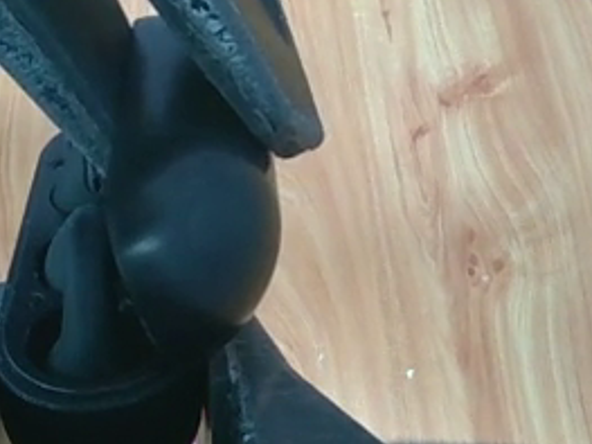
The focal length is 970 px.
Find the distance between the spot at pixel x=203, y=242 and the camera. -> Approx. 0.100 m
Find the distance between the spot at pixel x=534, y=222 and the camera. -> Approx. 0.430 m
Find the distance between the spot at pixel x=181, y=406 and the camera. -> Approx. 0.108 m
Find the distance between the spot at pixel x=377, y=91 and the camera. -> Approx. 0.488 m
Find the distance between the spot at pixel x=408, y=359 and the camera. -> Approx. 0.421 m
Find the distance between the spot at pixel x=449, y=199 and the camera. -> Approx. 0.448 m
